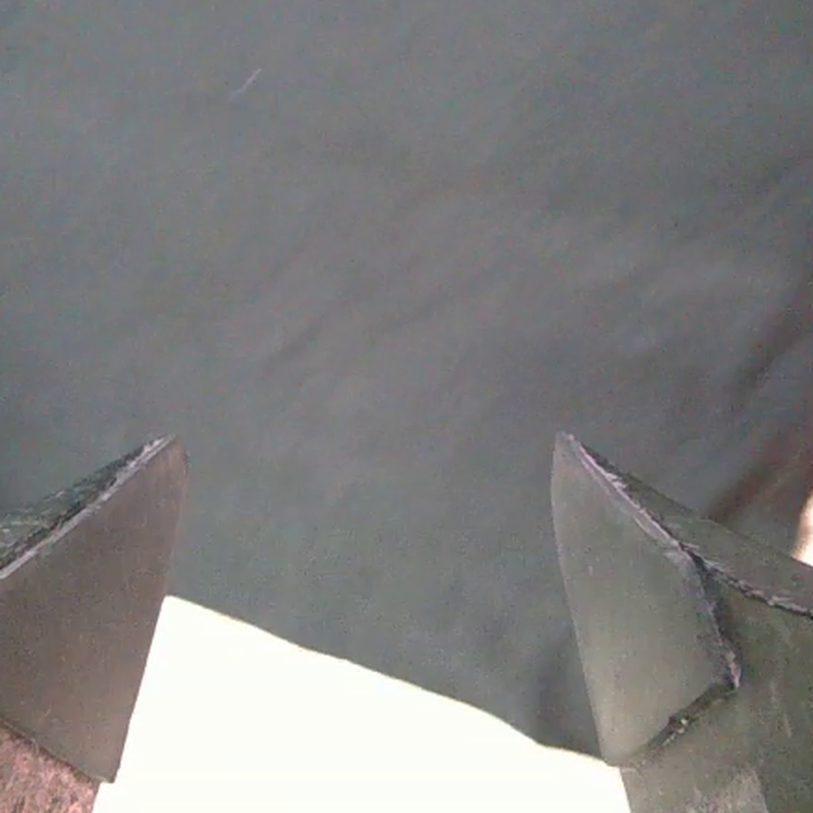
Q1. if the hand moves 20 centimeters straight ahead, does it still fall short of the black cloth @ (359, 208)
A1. no

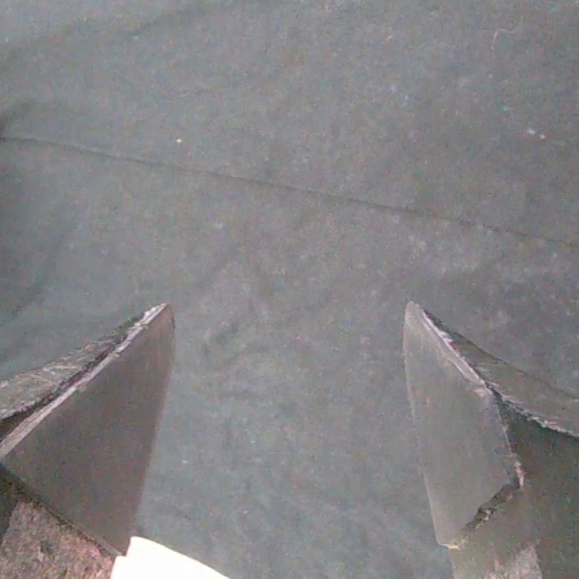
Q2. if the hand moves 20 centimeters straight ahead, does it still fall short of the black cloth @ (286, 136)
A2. no

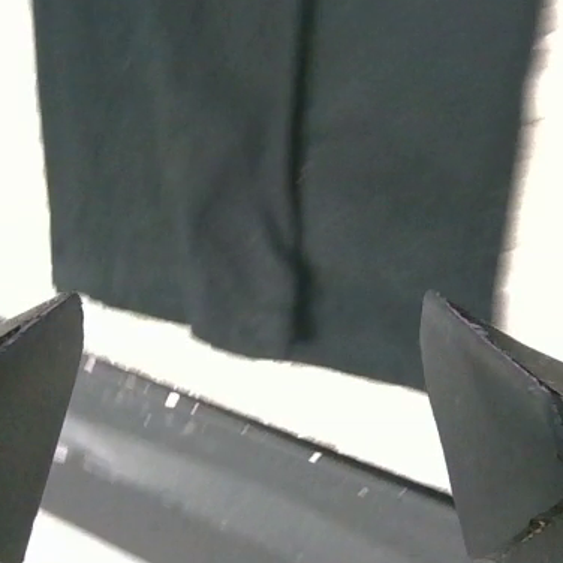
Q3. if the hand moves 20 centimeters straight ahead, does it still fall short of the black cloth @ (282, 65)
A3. no

